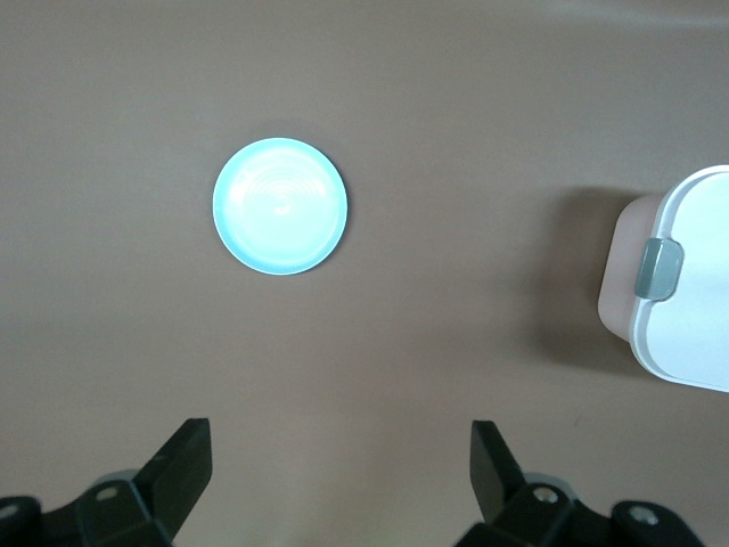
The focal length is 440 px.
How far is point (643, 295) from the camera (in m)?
0.47
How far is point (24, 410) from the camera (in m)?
0.67
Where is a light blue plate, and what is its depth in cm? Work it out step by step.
Position in the image: (279, 196)
Edges: (280, 138), (280, 274)
Apparent size = 274 - 138 = 136 px
True size ≈ 18.5 cm
Depth = focal length × true size / apparent size = 440 × 18.5 / 136 = 59.9 cm
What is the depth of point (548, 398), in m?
0.65
